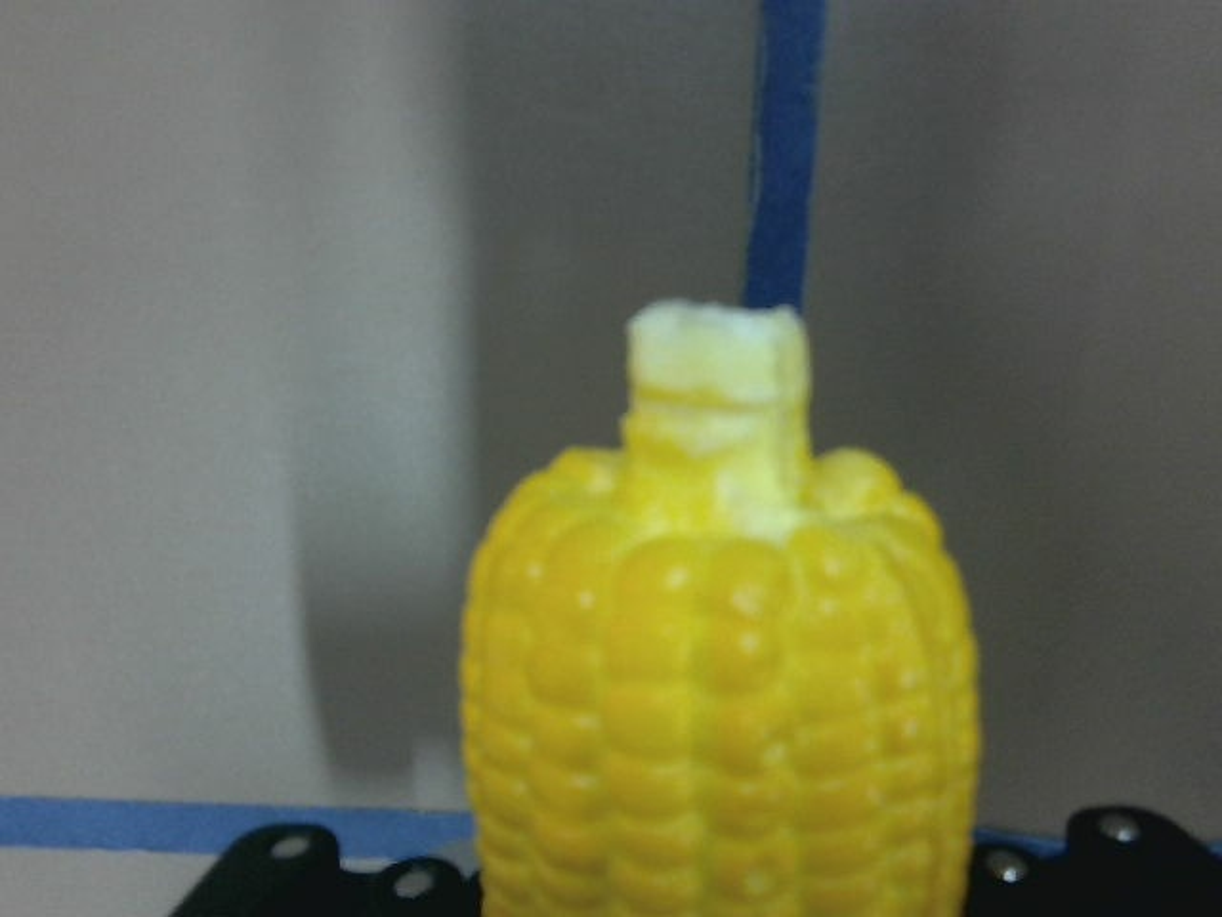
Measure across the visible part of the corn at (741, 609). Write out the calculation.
Physical size ≈ 5.8 cm
Edge pixels: (466, 609), (967, 609)
Apparent size = 967 − 466 = 501 px
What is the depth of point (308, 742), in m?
0.156
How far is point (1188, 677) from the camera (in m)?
0.156
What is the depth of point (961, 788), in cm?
9.9
